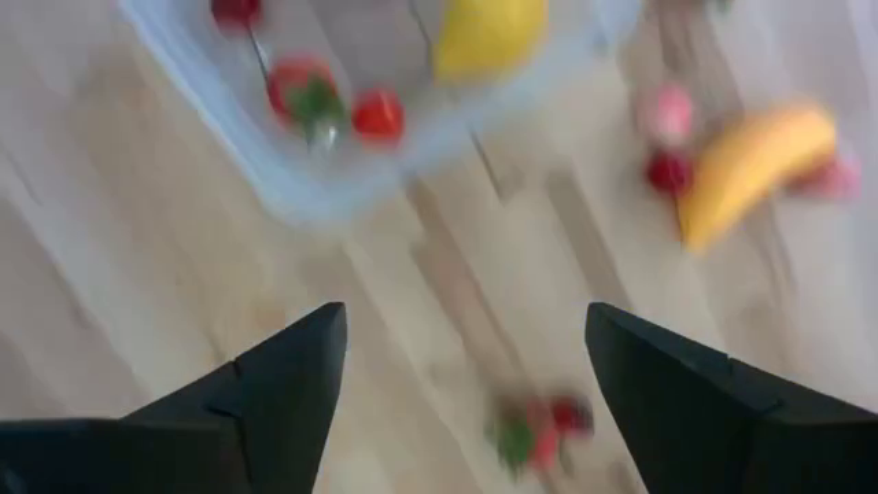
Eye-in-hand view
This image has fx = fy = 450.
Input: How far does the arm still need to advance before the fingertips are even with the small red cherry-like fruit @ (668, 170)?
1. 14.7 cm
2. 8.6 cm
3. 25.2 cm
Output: 1.
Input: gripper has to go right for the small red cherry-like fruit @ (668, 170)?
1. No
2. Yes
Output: 2.
